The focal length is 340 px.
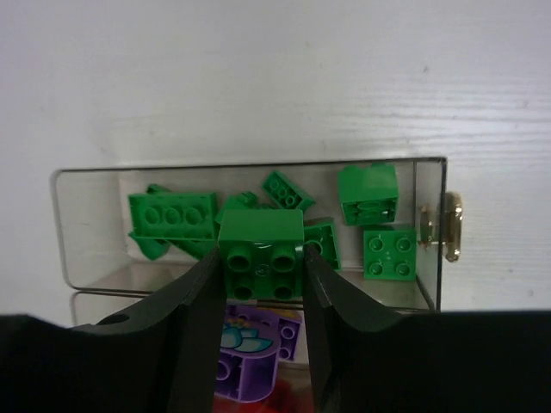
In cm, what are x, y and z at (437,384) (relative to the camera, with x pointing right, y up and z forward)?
(1.5, -1.6, 3.0)

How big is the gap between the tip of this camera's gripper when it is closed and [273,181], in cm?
8.6

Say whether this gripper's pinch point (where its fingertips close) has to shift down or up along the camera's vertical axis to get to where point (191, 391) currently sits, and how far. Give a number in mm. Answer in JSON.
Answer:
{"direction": "down", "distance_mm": 26}

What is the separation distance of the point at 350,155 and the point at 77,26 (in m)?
0.227

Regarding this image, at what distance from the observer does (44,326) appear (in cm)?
3.7

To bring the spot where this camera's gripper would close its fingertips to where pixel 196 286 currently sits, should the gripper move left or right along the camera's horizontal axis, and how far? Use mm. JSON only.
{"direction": "left", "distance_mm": 17}

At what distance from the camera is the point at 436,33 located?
206 millimetres

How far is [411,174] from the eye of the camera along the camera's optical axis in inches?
8.67

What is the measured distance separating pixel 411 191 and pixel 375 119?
0.172 ft

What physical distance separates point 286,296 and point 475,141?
0.533ft

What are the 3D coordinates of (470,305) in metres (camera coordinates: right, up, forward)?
(0.131, -0.065, 0.228)

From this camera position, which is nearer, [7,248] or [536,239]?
[536,239]

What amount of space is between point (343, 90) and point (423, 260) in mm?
119

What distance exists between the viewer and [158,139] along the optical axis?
255mm

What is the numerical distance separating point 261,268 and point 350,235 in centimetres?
12.0

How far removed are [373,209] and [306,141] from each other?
2.70 inches

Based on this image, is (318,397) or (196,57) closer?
(318,397)

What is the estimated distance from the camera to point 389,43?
0.212 metres

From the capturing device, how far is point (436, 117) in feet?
0.700

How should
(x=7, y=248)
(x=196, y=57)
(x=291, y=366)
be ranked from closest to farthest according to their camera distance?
(x=196, y=57), (x=291, y=366), (x=7, y=248)

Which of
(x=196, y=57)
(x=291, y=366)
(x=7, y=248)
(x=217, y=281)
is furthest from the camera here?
(x=7, y=248)

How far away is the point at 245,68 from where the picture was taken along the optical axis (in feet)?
0.766

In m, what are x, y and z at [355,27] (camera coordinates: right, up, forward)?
(0.050, 0.116, 0.215)

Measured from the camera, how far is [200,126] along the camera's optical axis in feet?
0.810

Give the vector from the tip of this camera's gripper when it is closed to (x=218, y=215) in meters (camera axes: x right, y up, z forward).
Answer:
(-0.034, 0.015, 0.077)

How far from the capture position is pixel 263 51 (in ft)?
0.753

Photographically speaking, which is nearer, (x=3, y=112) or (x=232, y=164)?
(x=232, y=164)
